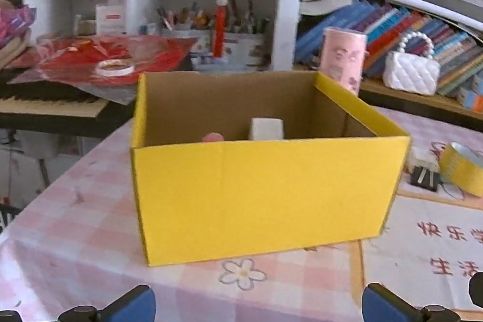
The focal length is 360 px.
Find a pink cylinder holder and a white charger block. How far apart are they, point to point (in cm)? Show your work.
Pink cylinder holder: at (342, 57), depth ≈ 60.6 cm
White charger block: at (262, 128), depth ≈ 45.7 cm
Difference across the image ≈ 22.6 cm
Depth difference = 60.6 - 45.7 = 14.9 cm
Straight-line distance = √(difference across the image² + depth difference²) = √(22.6² + 14.9²) = 27.1 cm
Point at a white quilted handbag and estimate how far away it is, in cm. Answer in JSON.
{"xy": [406, 72], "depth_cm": 71.2}
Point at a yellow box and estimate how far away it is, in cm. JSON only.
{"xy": [236, 197], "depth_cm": 28.6}
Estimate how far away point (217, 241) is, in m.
0.31
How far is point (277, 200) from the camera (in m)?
0.30
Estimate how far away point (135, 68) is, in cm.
64.7
